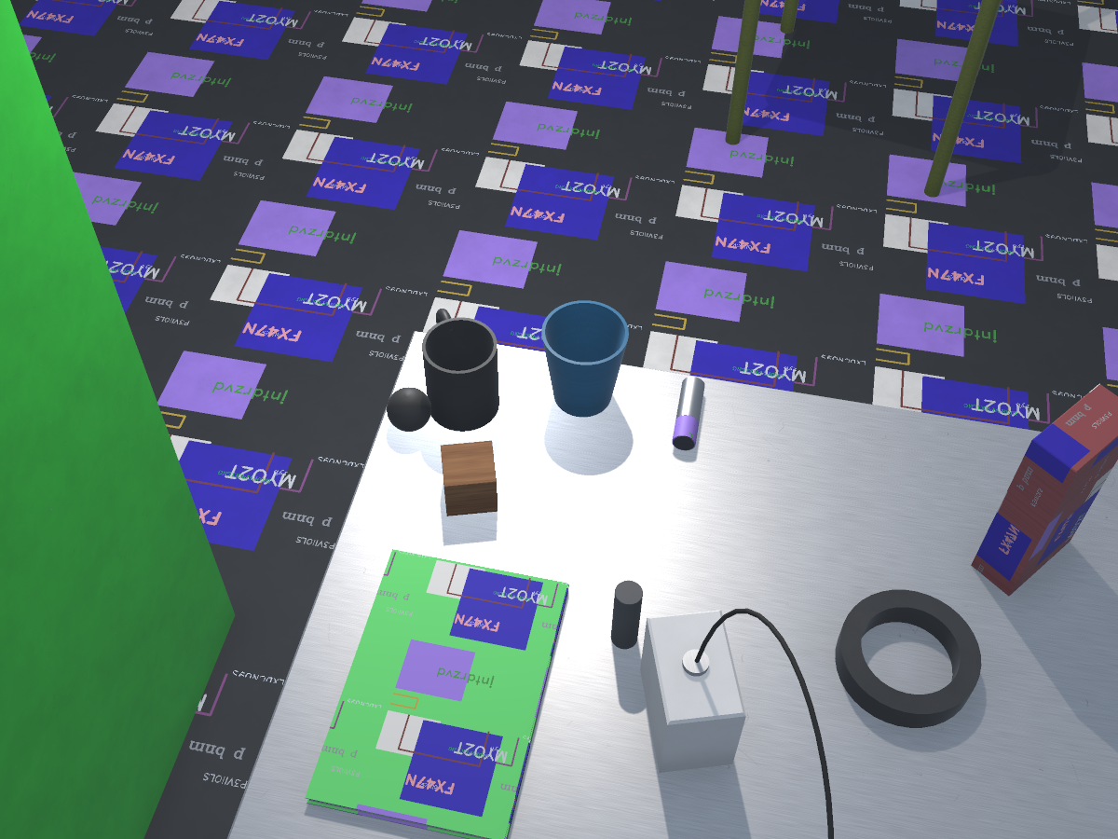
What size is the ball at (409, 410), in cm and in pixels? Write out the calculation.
Physical size ≈ 3.8 cm
Endpoints: (409, 387), (409, 431)
Apparent size = 431 - 387 = 44 px
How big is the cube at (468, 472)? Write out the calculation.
Physical size ≈ 6.0 cm
Endpoints: (466, 442), (472, 513)
Apparent size = √((472 - 466)² + (513 - 442)²) = 71 px
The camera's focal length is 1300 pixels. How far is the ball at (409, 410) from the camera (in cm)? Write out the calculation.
Depth = focal length · physical size / apparent size = 1300 · 3.8 / 44 = 112.3 cm
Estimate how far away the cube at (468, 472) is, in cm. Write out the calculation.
Depth = focal length · physical size / apparent size = 1300 · 6.0 / 71 = 109.9 cm
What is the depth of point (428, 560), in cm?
106.9
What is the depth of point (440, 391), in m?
1.129
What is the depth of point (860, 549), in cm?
109.3
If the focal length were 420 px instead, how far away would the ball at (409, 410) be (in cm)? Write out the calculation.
Depth = focal length · physical size / apparent size = 420 · 3.8 / 44 = 36.3 cm
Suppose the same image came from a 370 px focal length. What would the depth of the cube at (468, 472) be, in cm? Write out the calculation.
Depth = focal length · physical size / apparent size = 370 · 6.0 / 71 = 31.3 cm
